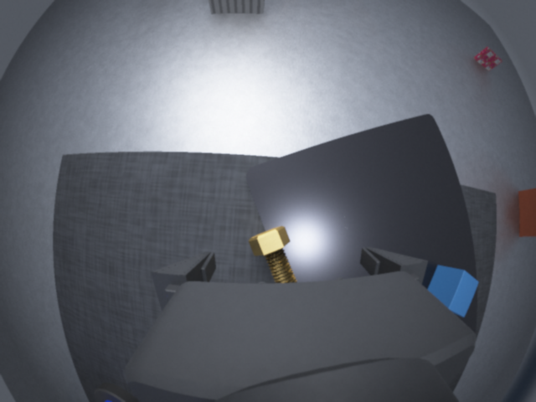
Q: sideways offset the block vs gripper
Answer in centimetres.
A: right by 20.4
Q: gripper to pixel x=267, y=219 move?? left right up down fwd back
Answer in centimetres.
A: left by 1.6, then up by 0.9, then forward by 7.4
Q: How far in the gripper's pointing direction does the block lie beyond the fingertips, in centimetres? Just the number.
A: 1.9
Q: Could you tell me the side and height adjustment to line the gripper up with pixel x=152, y=219, in centimetres?
A: left by 14.0, then up by 0.8
Q: how much do we translate the arm in the plane perpendicular to the gripper's axis to target pixel x=213, y=216
Answer in centimetres.
A: left by 7.0, then up by 1.1
Q: From the gripper's perspective, how far above or below its aim is the block, in centimetres?
A: down by 6.8
Q: What's the approach distance from the fingertips to pixel x=213, y=216, in centimetres? Just the number.
A: 7.4
